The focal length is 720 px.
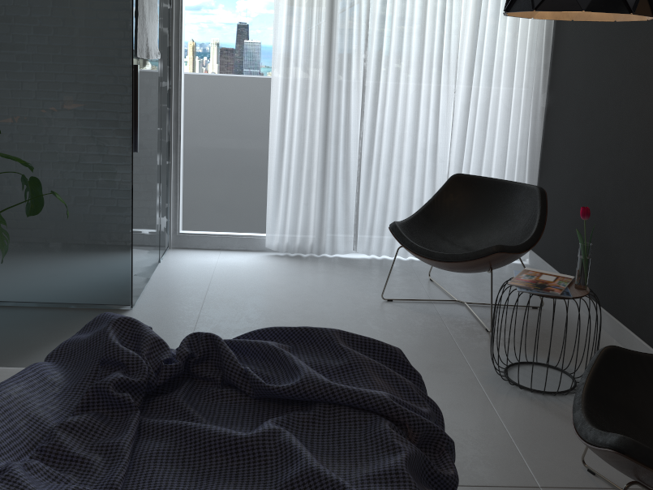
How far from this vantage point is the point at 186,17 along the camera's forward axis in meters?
4.61

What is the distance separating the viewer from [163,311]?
3791 millimetres

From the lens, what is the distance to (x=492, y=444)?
2693 millimetres

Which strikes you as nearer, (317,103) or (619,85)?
(619,85)

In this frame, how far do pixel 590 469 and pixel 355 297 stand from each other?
6.06 feet

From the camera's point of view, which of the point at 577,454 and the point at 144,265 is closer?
the point at 577,454

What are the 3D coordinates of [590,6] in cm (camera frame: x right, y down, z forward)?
(97, -87, 256)

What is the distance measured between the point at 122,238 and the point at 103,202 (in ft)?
0.69

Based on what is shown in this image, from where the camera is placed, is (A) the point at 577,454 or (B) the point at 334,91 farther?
(B) the point at 334,91

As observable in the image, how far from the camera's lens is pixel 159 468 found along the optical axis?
1.52m

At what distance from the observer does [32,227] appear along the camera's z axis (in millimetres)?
3660

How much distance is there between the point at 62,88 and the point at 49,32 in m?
0.27

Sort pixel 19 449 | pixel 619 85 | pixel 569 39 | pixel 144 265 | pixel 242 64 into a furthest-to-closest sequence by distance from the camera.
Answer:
pixel 242 64 → pixel 569 39 → pixel 144 265 → pixel 619 85 → pixel 19 449

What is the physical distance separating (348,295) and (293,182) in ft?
3.38

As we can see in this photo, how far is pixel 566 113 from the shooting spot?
442cm

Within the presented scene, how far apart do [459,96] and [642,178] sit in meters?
1.57

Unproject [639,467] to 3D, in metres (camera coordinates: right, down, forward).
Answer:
(0.77, 0.55, 1.82)

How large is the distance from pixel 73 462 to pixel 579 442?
1.93 metres

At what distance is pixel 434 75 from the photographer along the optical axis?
470 cm

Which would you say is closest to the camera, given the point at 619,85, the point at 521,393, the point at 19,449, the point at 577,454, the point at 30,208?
the point at 19,449

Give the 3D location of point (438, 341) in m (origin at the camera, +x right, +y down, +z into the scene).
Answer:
(0.55, 0.47, 3.61)

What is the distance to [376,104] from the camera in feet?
15.3

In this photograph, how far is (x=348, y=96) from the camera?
15.2ft
